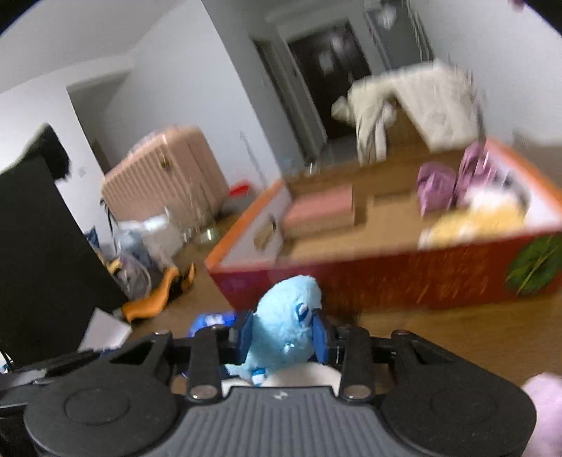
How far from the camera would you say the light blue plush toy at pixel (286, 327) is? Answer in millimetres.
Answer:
134 millimetres.
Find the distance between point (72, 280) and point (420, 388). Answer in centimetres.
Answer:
46.1 centimetres.
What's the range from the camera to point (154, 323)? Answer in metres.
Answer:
0.335 metres.
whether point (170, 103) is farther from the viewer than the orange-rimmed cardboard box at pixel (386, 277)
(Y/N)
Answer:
Y.
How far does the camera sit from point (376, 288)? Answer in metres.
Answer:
0.184 metres.
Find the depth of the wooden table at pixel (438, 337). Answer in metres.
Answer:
0.162 metres.
